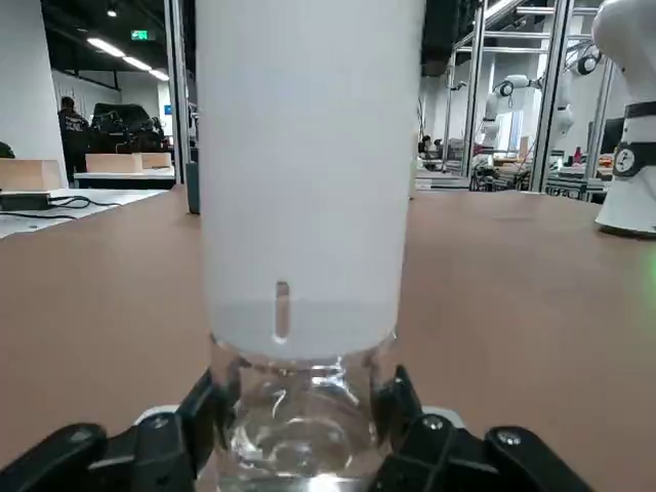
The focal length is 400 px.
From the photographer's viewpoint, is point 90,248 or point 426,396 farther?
point 90,248

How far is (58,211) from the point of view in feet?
2.772

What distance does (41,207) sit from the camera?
0.874m

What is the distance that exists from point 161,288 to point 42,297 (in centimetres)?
9.8

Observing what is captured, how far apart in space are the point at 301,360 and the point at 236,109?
0.071 metres

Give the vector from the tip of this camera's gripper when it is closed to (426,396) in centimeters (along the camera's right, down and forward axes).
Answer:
(6.2, 2.9, 6.2)

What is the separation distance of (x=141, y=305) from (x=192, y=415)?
256 mm

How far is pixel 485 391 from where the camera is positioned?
22.3 cm

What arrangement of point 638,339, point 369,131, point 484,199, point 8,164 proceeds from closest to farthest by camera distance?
point 369,131 → point 638,339 → point 484,199 → point 8,164

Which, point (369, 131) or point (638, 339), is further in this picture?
point (638, 339)

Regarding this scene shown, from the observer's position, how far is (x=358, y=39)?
0.096 metres

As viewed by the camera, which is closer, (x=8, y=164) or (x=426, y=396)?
(x=426, y=396)

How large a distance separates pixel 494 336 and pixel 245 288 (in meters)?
0.237

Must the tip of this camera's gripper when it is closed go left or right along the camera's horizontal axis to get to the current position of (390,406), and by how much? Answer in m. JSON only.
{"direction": "right", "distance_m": 0.027}

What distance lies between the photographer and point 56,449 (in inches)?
3.66

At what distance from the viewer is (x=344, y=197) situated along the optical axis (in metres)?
0.105

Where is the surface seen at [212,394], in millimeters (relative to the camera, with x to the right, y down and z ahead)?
(-37, 44, 124)

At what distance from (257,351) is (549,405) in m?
0.177

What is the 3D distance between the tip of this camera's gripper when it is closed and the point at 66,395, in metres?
0.147

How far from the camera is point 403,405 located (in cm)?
11.7

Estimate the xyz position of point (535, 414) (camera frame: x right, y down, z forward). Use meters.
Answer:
(0.106, 0.084, 0.203)

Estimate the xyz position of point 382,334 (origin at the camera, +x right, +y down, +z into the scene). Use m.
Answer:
(0.016, 0.025, 0.122)

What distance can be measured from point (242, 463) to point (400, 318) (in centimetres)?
21.6

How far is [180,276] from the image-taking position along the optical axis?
417 mm

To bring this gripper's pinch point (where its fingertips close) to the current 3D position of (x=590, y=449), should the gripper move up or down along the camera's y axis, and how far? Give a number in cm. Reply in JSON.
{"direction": "down", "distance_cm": 3.9}

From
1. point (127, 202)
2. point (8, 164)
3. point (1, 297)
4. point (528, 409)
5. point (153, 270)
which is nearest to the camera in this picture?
point (528, 409)

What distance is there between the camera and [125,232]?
24.60 inches
